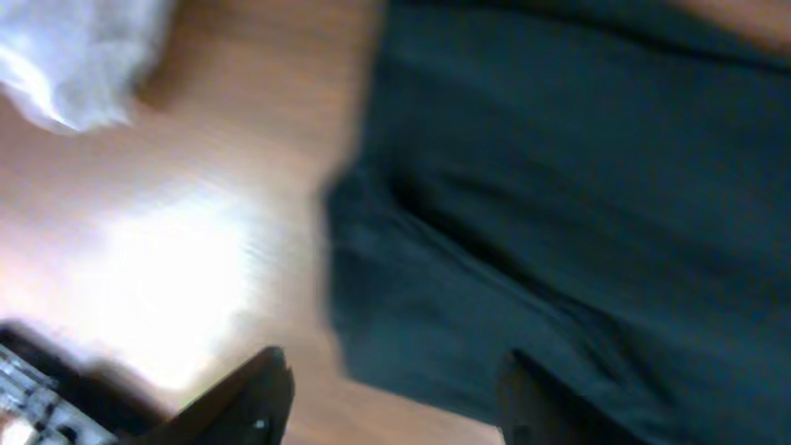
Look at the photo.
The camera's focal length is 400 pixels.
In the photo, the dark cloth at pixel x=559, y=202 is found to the right of the gripper.
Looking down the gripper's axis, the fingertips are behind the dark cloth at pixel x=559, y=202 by 5 inches.
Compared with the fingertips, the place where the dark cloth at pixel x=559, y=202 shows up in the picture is higher.
